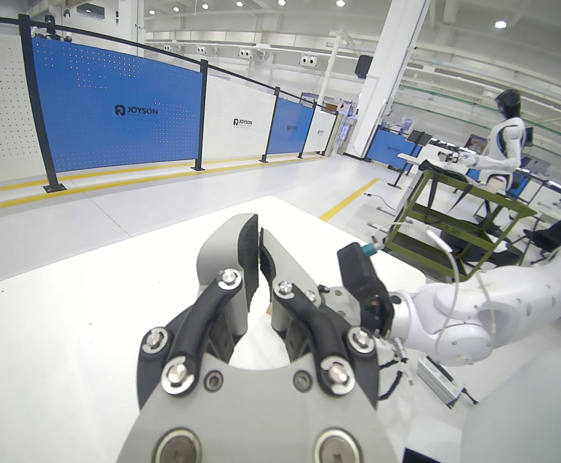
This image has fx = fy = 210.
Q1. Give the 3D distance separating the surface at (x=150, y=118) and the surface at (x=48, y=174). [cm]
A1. approximately 97 centimetres

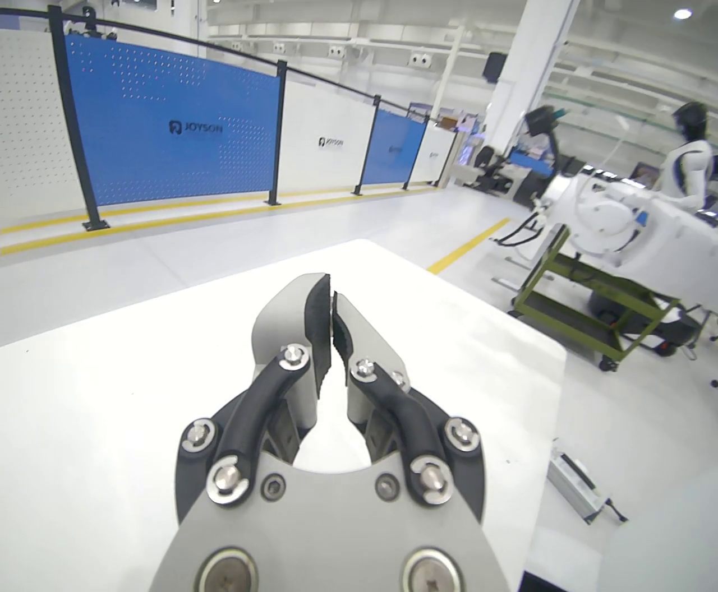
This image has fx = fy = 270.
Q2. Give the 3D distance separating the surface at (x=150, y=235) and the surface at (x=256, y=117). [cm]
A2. approximately 126 centimetres

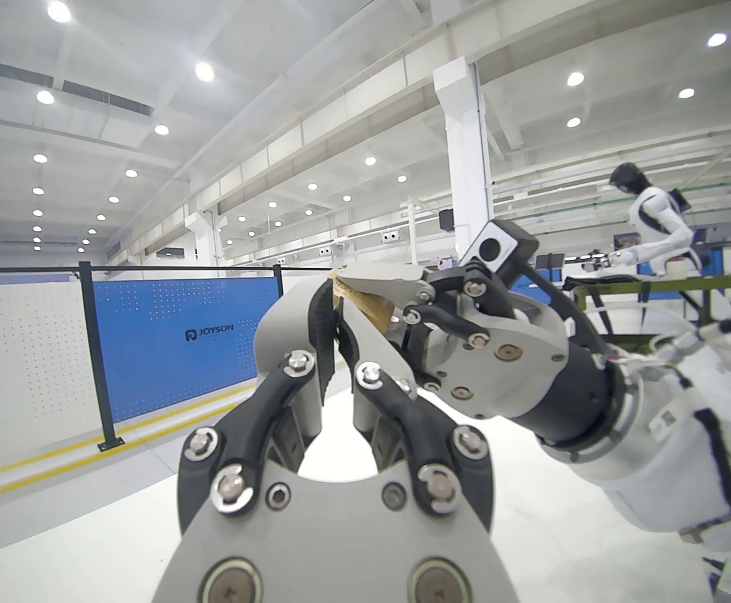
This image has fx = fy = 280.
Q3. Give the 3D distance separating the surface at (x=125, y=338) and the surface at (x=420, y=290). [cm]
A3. approximately 218 centimetres

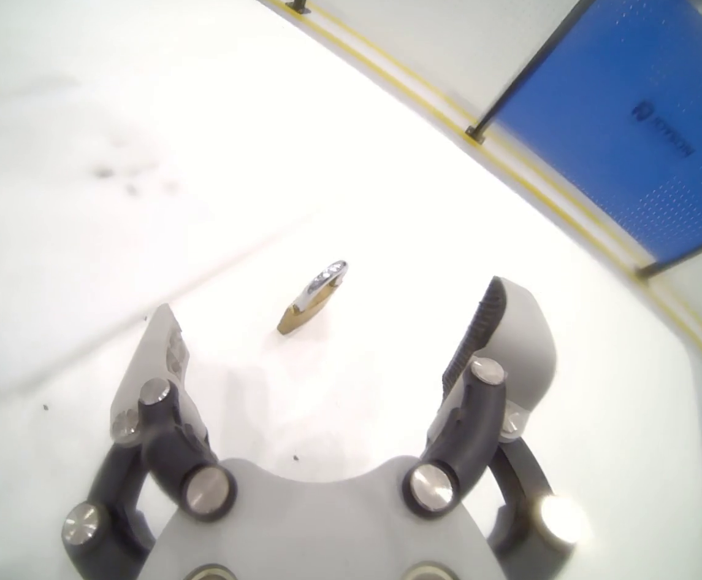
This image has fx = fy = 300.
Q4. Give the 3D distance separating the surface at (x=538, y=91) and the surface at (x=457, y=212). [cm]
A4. approximately 188 centimetres

